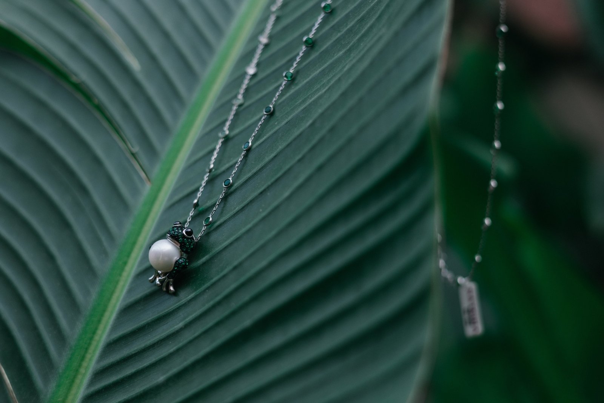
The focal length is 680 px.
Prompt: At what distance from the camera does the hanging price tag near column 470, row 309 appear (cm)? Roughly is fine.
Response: 25 cm

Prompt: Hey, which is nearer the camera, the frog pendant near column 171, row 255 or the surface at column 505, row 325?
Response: the frog pendant near column 171, row 255

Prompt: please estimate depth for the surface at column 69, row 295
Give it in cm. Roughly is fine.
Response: 21 cm

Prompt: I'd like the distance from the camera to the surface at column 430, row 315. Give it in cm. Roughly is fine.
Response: 16 cm

